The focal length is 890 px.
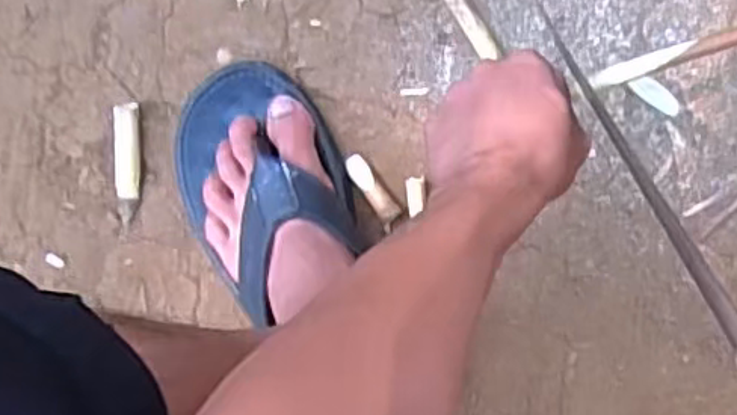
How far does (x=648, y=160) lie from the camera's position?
60.2cm

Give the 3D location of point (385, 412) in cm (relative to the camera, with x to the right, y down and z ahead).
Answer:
(0.7, 6.9, 30.4)

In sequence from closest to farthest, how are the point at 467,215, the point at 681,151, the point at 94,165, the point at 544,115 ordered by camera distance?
1. the point at 467,215
2. the point at 544,115
3. the point at 681,151
4. the point at 94,165

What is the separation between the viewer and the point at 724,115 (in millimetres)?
590

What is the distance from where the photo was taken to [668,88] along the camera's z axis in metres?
0.589

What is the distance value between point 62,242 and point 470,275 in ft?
1.384

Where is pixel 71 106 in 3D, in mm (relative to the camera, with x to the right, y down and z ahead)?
(-208, -73, 689)

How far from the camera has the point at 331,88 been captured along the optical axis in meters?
0.648

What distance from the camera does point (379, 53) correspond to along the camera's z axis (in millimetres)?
638

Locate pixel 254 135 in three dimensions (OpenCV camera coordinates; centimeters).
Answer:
(-7.5, -5.0, 63.8)

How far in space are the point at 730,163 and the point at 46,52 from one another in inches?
19.50

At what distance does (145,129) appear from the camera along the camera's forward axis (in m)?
0.674

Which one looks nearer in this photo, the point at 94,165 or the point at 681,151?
the point at 681,151

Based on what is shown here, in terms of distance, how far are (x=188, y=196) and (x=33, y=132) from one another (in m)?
0.127

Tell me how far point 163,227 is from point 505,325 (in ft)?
0.848

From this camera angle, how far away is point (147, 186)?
682mm

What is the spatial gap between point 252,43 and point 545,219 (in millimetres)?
244

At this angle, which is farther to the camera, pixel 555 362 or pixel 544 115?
pixel 555 362

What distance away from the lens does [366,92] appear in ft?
2.111

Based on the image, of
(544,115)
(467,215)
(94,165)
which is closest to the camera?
(467,215)

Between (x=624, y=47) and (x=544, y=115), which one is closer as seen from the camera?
(x=544, y=115)

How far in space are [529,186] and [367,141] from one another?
9.04 inches

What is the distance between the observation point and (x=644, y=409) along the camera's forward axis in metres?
0.622
